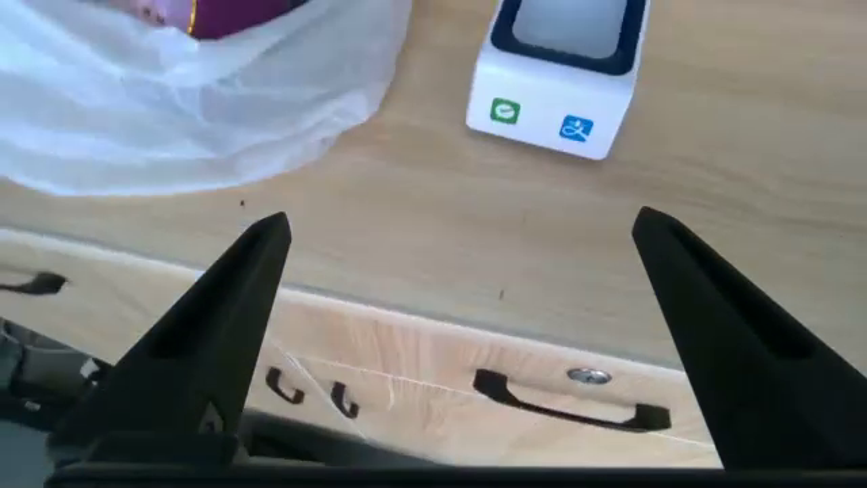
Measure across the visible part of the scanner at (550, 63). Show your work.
True span ~ 9.4 cm
Edge pixels: (481, 48), (636, 83)
Span in the image = sqrt((636 - 481)**2 + (83 - 48)**2) = 159 px
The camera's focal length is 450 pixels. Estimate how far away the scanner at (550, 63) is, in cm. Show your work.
Depth = focal length * true span / span in the image = 450 * 9.4 / 159 = 26.6 cm
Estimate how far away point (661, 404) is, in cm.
31.0
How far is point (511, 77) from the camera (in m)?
0.27
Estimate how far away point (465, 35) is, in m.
0.36
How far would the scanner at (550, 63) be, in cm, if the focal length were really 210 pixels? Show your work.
Depth = focal length * true span / span in the image = 210 * 9.4 / 159 = 12.4 cm
